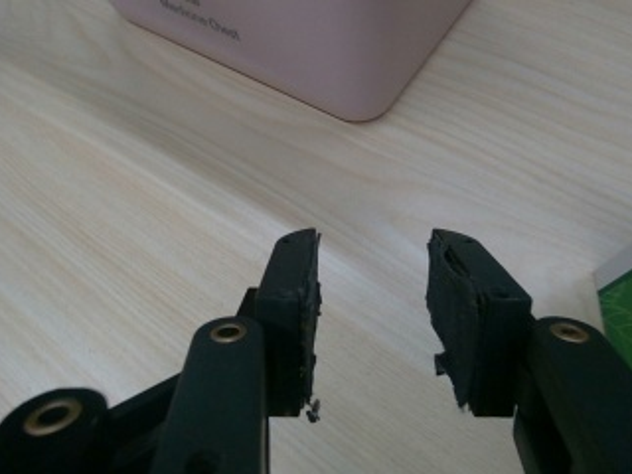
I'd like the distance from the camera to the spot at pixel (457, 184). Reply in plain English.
Looking through the camera, the spot at pixel (457, 184) is about 20.9 centimetres away.
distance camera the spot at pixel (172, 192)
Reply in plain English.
The spot at pixel (172, 192) lies at roughly 22.5 centimetres from the camera.
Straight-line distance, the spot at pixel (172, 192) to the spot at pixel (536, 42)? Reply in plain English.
As the crow flies, the spot at pixel (172, 192) to the spot at pixel (536, 42) is 22.4 centimetres.
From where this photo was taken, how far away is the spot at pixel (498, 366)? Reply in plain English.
The spot at pixel (498, 366) is at a depth of 7.4 centimetres.
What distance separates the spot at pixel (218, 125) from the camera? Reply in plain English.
The range from the camera to the spot at pixel (218, 125) is 24.1 centimetres.
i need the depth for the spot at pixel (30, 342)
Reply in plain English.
In this image, the depth of the spot at pixel (30, 342) is roughly 19.7 centimetres.
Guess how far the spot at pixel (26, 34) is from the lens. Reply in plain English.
The spot at pixel (26, 34) sits 29.1 centimetres from the camera.
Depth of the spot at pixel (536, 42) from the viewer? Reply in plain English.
The estimated depth of the spot at pixel (536, 42) from the camera is 24.5 centimetres.
